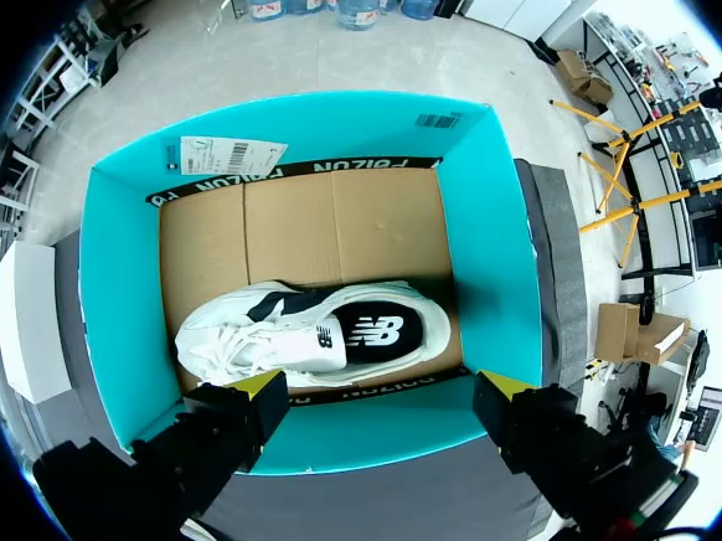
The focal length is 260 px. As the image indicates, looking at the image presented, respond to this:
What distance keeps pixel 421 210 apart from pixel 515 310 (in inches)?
6.97

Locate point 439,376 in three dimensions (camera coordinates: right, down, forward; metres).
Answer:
(0.097, 0.133, 0.296)

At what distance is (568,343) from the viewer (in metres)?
0.34

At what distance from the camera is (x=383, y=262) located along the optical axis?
314 mm

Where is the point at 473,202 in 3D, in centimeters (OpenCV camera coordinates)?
(11.6, -7.2, 24.8)

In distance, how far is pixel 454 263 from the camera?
1.022 feet

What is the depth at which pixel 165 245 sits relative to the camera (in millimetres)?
284

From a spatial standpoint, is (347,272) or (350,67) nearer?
(347,272)

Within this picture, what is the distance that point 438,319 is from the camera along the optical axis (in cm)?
20.3

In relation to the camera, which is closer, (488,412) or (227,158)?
(488,412)

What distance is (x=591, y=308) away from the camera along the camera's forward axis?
1.21 metres

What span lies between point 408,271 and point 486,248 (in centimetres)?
10.5

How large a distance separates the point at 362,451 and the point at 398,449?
28 millimetres

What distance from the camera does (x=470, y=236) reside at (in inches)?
10.42

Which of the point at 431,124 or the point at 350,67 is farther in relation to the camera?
the point at 350,67

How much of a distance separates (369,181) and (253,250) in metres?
0.17

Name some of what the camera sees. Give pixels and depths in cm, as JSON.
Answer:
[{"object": "teal shoebox", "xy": [290, 123], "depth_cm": 19.7}]

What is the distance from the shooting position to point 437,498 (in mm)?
299
